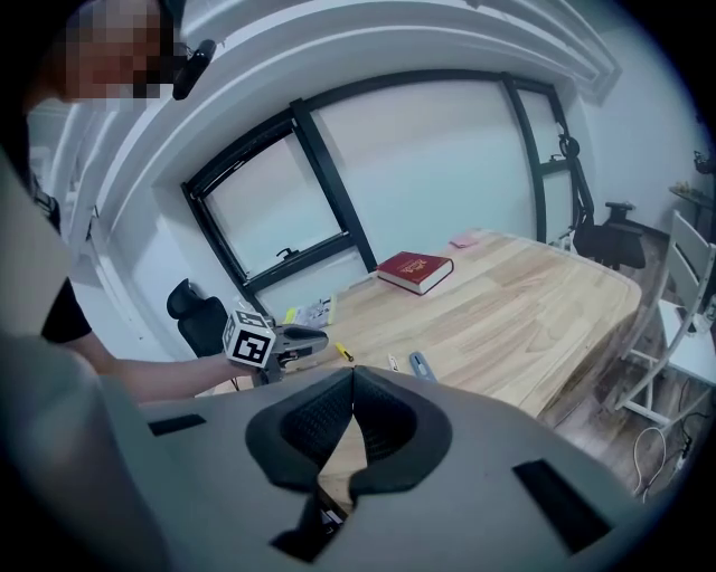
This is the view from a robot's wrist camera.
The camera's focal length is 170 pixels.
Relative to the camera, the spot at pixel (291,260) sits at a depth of 1.094 meters.
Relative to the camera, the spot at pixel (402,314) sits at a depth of 0.488 meters.
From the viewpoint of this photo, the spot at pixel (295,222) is 1.036 meters away.
